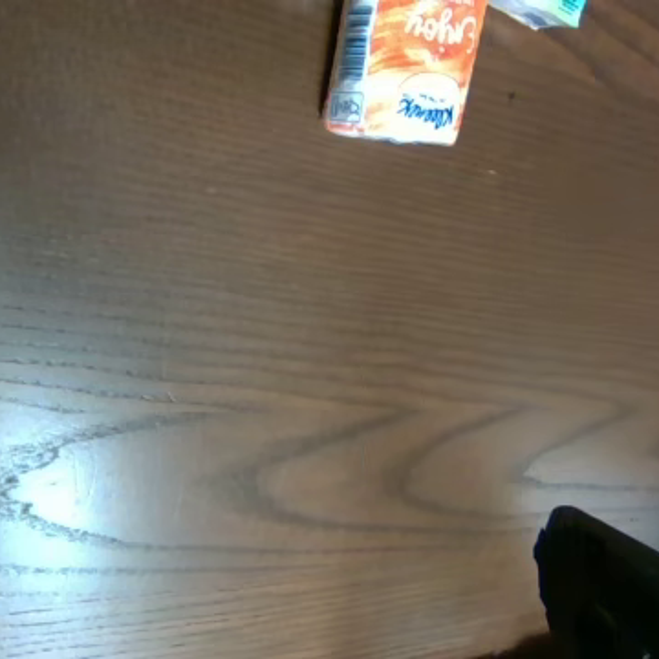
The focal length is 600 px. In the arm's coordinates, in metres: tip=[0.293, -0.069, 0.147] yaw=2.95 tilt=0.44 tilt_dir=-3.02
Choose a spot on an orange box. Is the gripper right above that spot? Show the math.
Orange box: pixel (409, 39)
Going straight down, the gripper lands at: (78, 295)
Error right in the image ≈ 0.122 m
Error up in the image ≈ 0.096 m
Image right, in the arm's axes = (cos(yaw), sin(yaw)) = (cos(2.95), sin(2.95)) = (-0.982, 0.190)
Image up, in the arm's axes = (-sin(yaw), cos(yaw)) = (-0.190, -0.982)
Move = error right × image right + error up × image up = 0.122 × (-0.982, 0.190) + 0.096 × (-0.190, -0.982) = (-0.138, -0.071) m
New position = tip + move = (0.293, -0.069) + (-0.138, -0.071) = (0.155, -0.140) m
Distance to move = √((-0.138)² + (-0.071)²) = 0.155 m
Lined up (within 0.02 m)? 0.155 ≥ 0.02, so no
